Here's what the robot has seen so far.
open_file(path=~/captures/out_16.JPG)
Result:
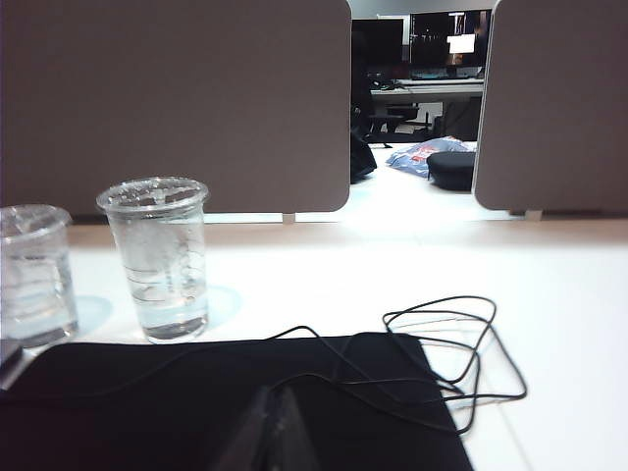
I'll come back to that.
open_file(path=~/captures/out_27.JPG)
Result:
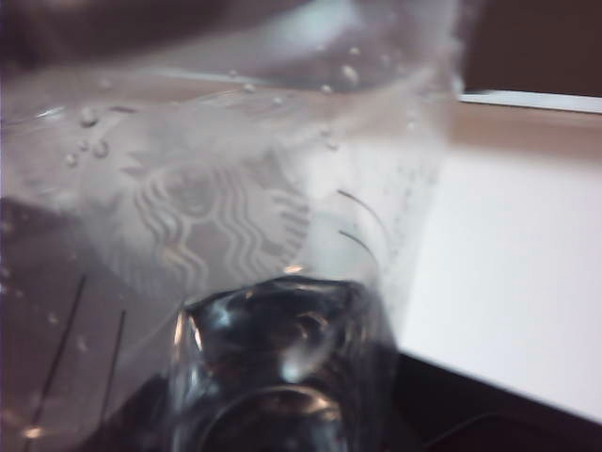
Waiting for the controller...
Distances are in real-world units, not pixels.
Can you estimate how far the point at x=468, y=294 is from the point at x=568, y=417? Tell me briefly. About 8.9 cm apart.
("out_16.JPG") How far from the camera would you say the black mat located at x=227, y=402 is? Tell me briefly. 35.4 cm.
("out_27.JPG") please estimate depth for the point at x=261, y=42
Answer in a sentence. It's roughly 30.6 cm from the lens.
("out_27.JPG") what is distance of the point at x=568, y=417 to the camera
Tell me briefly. Roughly 20.1 cm.
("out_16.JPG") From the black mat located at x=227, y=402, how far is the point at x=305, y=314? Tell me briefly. Approximately 15.0 cm.
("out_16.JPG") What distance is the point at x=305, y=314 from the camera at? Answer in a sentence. It's about 48.5 cm away.
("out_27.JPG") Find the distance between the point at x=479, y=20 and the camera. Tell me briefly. Close to 43.0 cm.
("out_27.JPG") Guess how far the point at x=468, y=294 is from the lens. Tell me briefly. 27.5 cm or so.
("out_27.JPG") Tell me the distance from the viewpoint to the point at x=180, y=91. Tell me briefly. Approximately 27.5 cm.
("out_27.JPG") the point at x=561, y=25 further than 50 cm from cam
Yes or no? No
